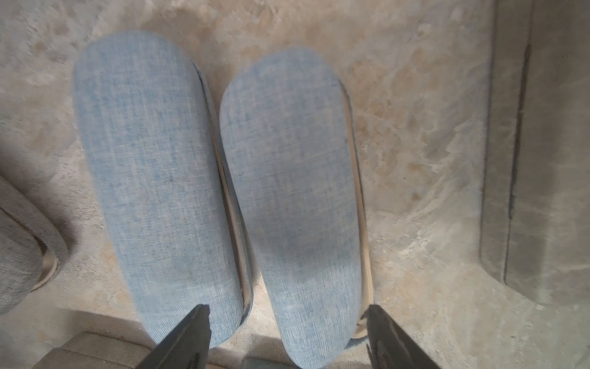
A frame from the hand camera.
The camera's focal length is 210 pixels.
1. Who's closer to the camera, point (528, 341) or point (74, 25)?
point (74, 25)
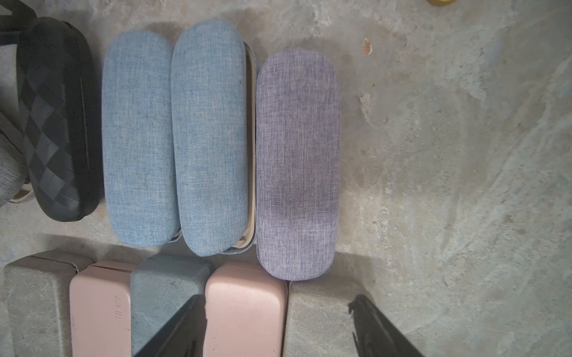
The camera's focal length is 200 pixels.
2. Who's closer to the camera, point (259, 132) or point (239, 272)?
point (259, 132)
